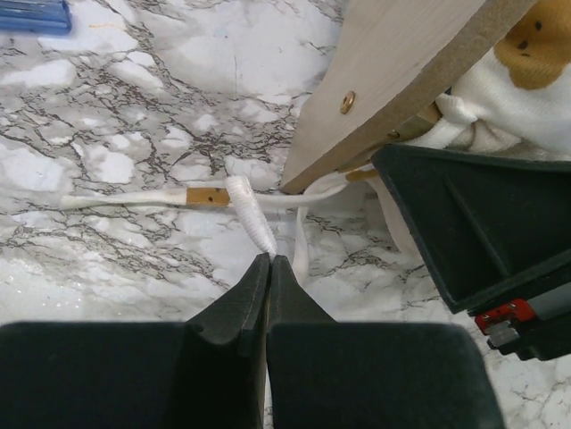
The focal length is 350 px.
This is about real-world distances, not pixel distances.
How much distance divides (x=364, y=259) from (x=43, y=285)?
21.5 cm

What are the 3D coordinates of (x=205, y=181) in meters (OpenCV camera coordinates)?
(-0.058, -0.026, 0.243)

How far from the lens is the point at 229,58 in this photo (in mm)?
265

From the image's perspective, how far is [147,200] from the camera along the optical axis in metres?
0.229

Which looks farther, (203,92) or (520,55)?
(203,92)

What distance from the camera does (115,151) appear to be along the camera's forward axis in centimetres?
22.7

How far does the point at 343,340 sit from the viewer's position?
1.27 inches

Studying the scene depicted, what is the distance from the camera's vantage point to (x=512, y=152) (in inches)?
6.15

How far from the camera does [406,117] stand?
0.449 feet

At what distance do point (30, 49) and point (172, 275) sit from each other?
16.9 centimetres

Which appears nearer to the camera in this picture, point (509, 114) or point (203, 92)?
point (509, 114)

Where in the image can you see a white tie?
(250, 214)

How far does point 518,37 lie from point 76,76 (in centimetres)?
24.9

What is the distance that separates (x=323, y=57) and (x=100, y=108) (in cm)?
17.9

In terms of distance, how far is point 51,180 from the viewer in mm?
212

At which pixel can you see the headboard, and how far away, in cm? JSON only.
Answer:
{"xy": [401, 71], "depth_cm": 13.0}

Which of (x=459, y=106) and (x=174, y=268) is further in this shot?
(x=174, y=268)

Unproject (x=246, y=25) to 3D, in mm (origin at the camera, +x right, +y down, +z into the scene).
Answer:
(-33, -153, 275)

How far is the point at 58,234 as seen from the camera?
0.208 m
